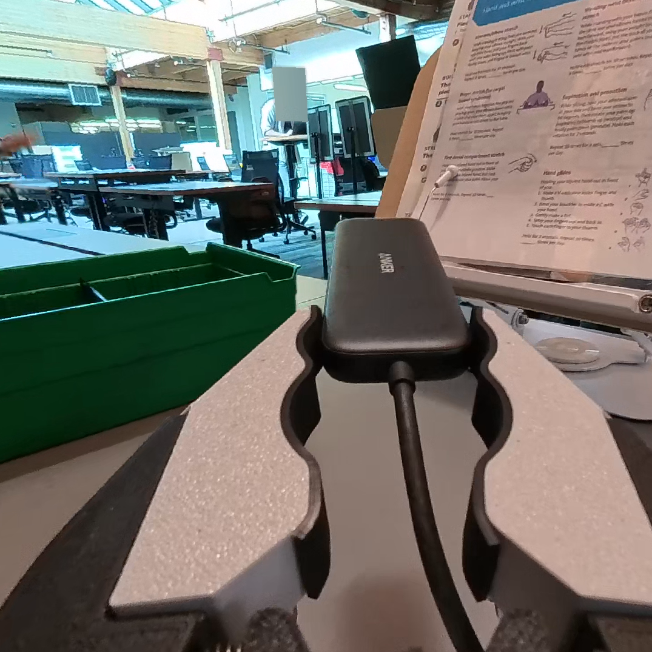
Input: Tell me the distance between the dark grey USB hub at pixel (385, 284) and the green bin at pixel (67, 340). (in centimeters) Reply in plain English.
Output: I'd say 29.0 cm.
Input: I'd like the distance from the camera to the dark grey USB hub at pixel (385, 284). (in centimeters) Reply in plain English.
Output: It's 14.9 cm away.
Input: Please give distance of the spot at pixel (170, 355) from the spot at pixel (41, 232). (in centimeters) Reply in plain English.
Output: Roughly 132.0 cm.
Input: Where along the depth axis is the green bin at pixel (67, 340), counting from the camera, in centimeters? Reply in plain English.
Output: Roughly 36.6 cm from the viewpoint.
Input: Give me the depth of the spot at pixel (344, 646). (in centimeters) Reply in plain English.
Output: It's roughly 19.9 cm from the lens.
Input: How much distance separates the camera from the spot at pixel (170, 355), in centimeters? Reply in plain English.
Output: It's roughly 41.2 cm from the lens.
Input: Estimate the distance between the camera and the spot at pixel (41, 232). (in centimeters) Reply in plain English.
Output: Maybe 152.5 cm.
